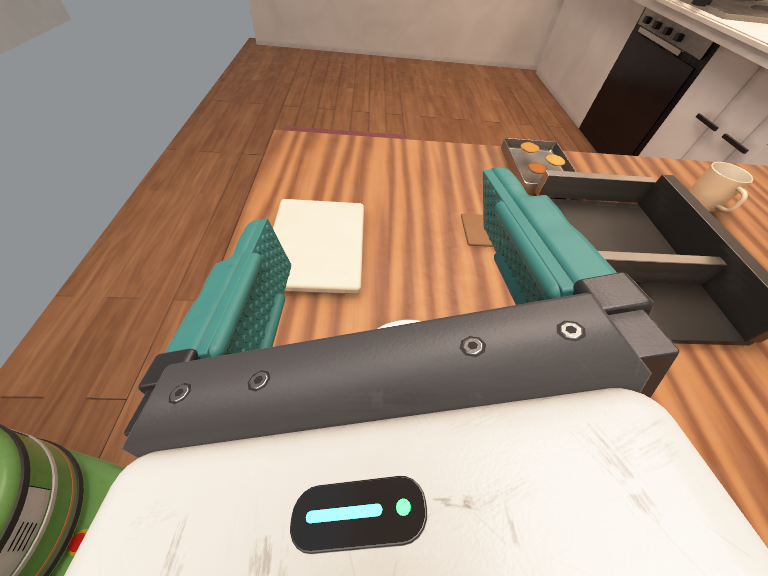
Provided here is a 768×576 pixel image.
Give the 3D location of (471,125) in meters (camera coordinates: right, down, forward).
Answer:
(0.727, -1.349, 2.713)

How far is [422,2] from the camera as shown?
3202 millimetres

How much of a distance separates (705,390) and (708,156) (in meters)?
1.95

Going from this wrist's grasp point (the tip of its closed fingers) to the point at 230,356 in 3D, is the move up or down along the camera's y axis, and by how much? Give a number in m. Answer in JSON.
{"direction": "down", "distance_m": 0.046}

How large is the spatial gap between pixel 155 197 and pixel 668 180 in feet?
7.37

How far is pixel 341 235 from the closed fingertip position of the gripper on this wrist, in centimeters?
50.7

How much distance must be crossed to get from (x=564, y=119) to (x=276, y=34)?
9.802ft

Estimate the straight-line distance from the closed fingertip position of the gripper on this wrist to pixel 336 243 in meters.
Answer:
0.49

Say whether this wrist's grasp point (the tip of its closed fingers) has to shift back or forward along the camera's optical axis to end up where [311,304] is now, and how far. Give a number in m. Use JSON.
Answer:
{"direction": "forward", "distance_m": 0.415}

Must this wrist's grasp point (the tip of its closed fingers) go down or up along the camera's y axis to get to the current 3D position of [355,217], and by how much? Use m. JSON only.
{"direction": "up", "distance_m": 0.117}

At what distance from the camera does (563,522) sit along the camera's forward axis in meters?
0.04

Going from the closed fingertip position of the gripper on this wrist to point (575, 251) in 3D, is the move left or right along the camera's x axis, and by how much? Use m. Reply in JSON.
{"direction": "right", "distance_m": 0.054}

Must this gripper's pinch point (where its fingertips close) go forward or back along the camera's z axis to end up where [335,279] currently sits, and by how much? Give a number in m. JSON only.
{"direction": "forward", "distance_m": 0.425}

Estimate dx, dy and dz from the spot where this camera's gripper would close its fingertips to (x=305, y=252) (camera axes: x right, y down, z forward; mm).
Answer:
(-144, -36, 459)

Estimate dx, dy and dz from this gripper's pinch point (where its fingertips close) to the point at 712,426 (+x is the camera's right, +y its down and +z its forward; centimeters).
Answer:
(49.5, 23.8, 34.0)

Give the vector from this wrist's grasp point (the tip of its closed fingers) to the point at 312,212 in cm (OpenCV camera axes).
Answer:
(-14.6, -12.7, 53.0)

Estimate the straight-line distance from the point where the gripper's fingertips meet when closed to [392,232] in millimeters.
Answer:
552

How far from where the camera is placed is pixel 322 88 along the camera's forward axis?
2.92 metres

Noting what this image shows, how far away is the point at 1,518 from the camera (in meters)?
0.58

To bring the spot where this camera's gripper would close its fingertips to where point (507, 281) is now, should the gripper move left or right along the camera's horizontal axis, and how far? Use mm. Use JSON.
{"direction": "right", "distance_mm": 48}
